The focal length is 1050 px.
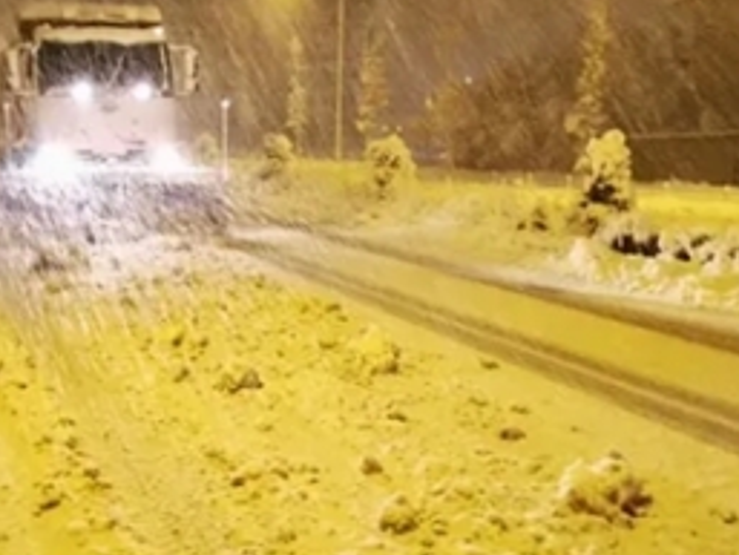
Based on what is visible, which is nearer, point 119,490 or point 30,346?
point 119,490

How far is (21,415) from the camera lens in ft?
26.3

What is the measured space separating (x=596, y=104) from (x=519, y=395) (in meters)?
39.4

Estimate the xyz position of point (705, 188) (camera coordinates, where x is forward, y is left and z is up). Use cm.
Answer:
(2884, -899, 244)

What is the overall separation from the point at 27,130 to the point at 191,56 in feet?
12.5

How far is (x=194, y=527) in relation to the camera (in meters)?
6.09

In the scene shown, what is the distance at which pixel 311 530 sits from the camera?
239 inches

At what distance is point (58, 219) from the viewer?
20.3 metres

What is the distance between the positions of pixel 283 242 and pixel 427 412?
36.4 feet

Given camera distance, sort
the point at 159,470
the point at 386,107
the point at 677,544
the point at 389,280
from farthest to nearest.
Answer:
the point at 386,107 → the point at 389,280 → the point at 159,470 → the point at 677,544

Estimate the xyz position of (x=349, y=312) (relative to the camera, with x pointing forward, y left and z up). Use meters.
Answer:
(11.87, 0.24, -0.38)

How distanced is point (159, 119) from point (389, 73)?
51085 mm

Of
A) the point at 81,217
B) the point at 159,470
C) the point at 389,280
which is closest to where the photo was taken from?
the point at 159,470

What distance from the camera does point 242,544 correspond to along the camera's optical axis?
5890mm

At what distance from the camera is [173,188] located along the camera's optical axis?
68.9 feet

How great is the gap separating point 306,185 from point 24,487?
2505 centimetres

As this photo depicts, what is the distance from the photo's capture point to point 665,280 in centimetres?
1427

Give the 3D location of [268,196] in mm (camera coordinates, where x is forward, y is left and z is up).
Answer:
(29794, 2907, 2318)

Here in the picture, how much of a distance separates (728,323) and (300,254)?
742 centimetres

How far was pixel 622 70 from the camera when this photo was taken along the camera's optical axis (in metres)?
47.8

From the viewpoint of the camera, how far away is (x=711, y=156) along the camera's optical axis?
3500cm

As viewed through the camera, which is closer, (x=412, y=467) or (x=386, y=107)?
(x=412, y=467)

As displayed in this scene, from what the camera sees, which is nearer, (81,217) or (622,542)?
(622,542)
